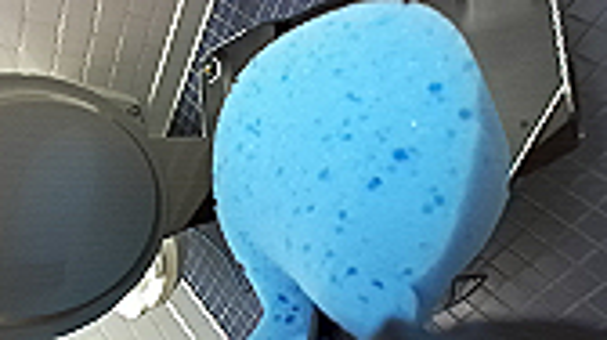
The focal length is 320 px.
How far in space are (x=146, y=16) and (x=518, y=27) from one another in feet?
3.70

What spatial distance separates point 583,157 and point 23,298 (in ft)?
2.54

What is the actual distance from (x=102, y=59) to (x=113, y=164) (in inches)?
43.60

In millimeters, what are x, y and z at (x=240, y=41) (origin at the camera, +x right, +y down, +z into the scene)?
(-116, -278, 667)

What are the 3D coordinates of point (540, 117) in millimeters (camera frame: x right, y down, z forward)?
(300, -68, 383)

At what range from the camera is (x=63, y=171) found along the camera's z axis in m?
0.15

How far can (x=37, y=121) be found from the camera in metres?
0.15

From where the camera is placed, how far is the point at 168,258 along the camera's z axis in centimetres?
70.4

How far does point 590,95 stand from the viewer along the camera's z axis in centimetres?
55.2

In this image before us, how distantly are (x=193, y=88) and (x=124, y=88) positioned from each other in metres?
0.26

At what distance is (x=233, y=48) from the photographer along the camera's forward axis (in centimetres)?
68.1

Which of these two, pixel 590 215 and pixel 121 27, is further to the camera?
pixel 121 27

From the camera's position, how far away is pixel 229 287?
3.659 feet

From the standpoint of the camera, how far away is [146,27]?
1.12m

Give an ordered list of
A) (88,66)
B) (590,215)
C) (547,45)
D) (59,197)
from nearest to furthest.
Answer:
(59,197), (547,45), (590,215), (88,66)

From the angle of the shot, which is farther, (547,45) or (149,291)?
(149,291)

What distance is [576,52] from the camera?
54.7 centimetres

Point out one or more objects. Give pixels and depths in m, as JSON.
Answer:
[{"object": "dark tiled floor", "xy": [550, 255], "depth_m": 0.607}]
